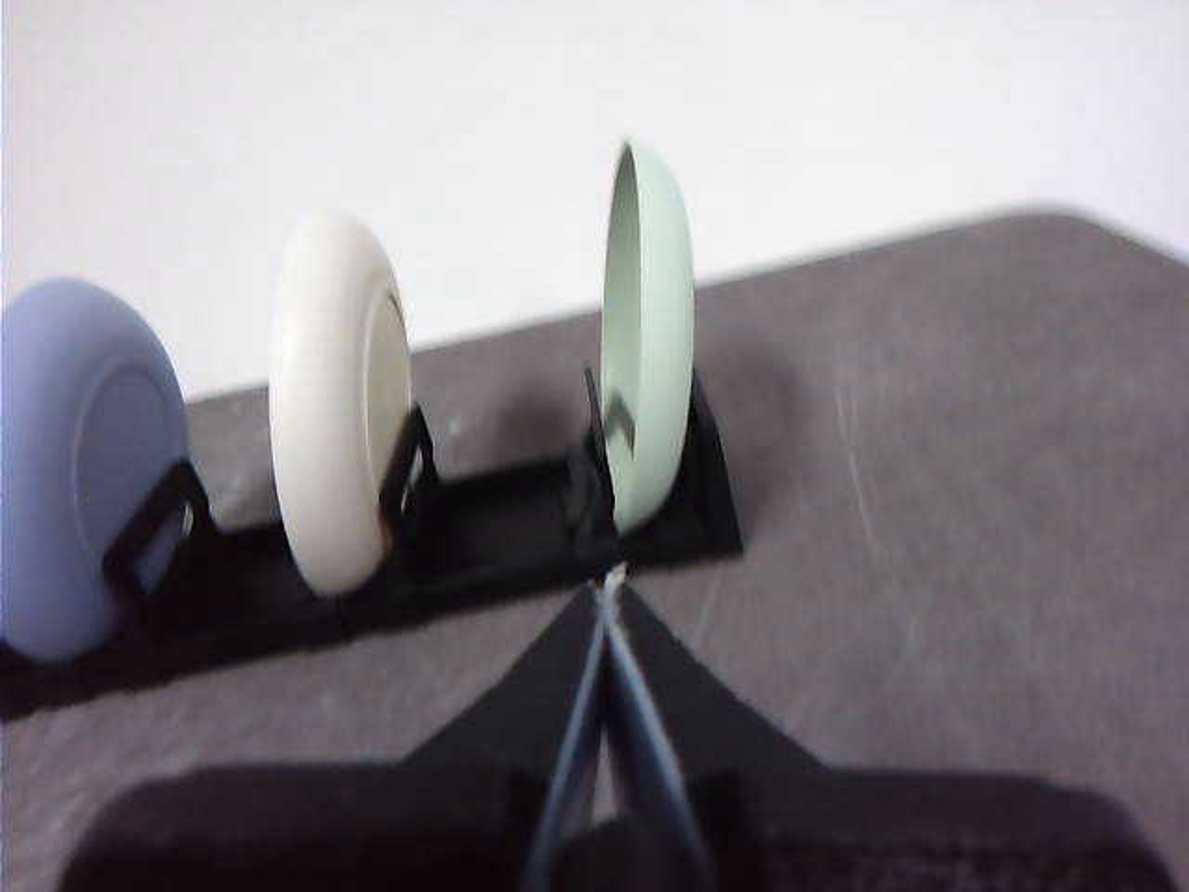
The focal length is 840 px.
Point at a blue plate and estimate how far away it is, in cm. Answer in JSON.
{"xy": [75, 465], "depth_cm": 39.2}
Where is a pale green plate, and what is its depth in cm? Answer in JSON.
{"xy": [645, 333], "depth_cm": 33.7}
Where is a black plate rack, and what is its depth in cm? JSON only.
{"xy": [465, 539], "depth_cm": 48.9}
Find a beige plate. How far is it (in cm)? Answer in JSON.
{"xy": [337, 426], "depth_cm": 35.3}
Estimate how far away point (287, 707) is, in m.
0.398
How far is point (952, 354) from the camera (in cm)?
57.2
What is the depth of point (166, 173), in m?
0.727
